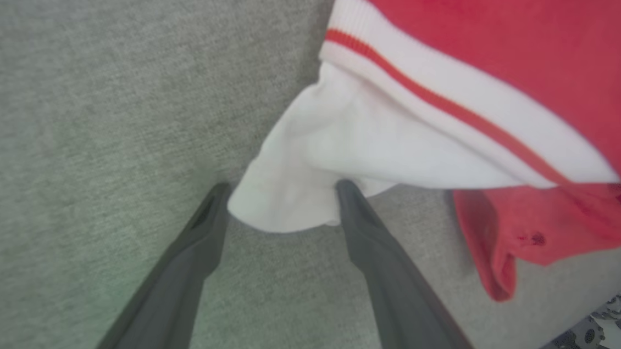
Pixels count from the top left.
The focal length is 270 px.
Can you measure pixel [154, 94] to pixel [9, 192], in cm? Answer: 6 centimeters
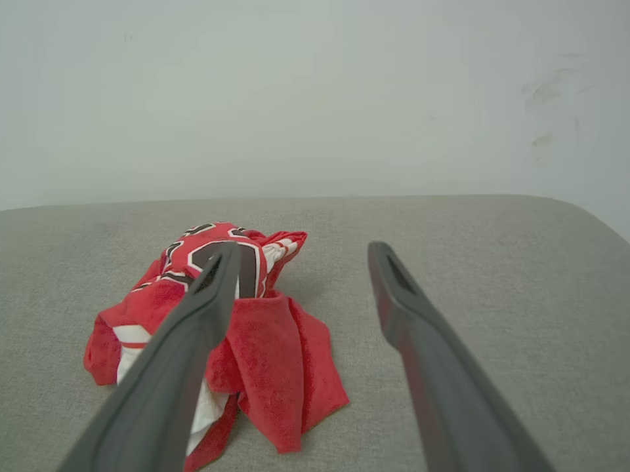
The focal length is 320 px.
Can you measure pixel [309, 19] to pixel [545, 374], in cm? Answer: 57 centimeters
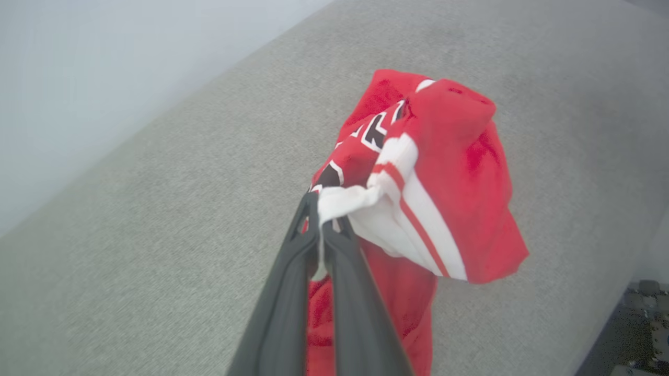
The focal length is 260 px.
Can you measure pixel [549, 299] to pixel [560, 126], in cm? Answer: 17 centimeters
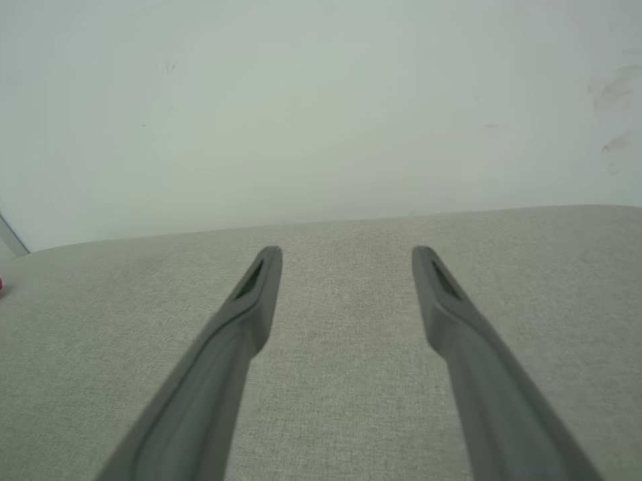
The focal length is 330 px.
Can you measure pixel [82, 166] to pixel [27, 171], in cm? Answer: 16 centimeters
